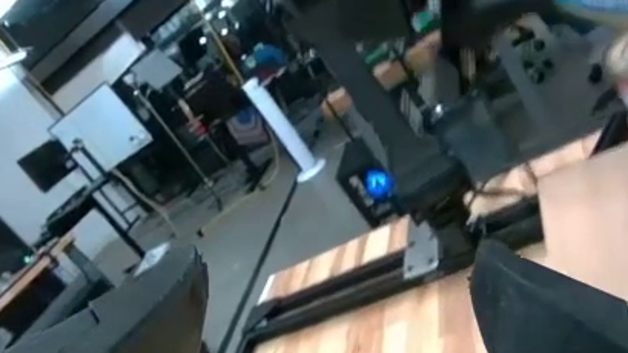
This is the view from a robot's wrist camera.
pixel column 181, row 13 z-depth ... 4.940 m
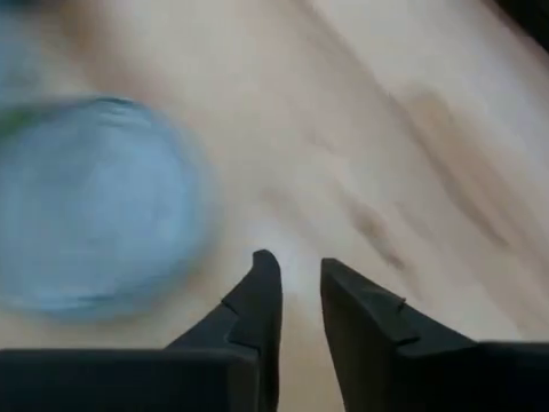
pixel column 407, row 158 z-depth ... 0.182 m
